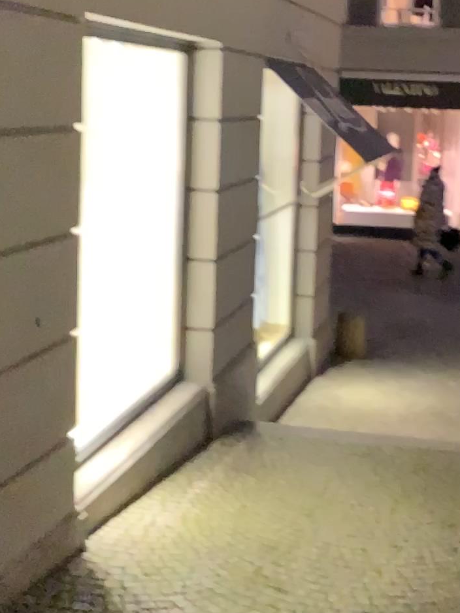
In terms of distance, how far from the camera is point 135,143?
4654 millimetres

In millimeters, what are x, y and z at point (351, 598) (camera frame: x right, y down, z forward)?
(459, 1089, 4043)

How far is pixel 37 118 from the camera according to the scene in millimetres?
3545

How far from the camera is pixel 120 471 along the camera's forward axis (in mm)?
4881

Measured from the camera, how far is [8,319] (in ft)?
11.5

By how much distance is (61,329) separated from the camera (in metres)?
3.91

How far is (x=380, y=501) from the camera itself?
5084mm

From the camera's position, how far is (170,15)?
15.2 ft

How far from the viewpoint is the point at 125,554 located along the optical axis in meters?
4.27

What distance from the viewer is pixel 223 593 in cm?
401
